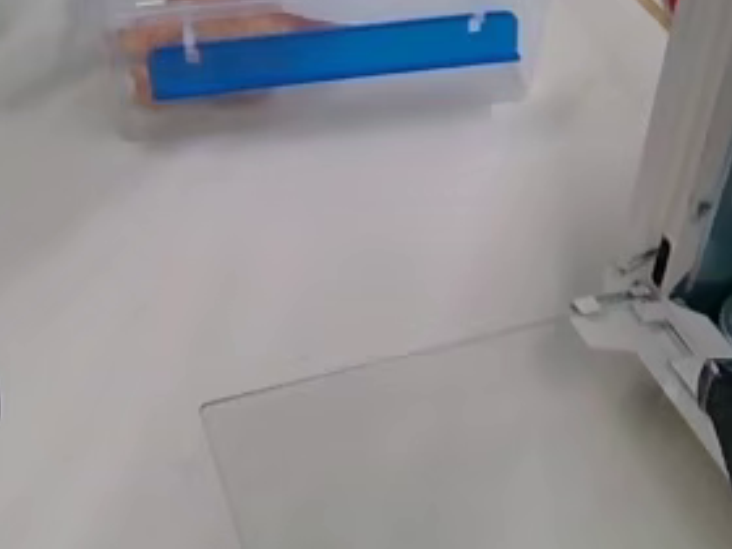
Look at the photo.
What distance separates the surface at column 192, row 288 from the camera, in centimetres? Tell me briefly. Around 36.7 cm.
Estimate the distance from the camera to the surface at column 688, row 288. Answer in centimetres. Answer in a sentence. It's about 30.9 cm away.
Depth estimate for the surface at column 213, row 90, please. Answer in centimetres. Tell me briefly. Maybe 40.1 cm.
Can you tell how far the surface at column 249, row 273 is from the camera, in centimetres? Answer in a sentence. It's roughly 37.3 cm from the lens.
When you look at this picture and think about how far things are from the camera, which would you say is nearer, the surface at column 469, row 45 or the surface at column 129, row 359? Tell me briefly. The surface at column 129, row 359, I think.
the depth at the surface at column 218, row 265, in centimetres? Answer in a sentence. It's roughly 37.7 cm from the lens.
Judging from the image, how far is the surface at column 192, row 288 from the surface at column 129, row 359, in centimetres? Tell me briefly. Approximately 3.8 cm.
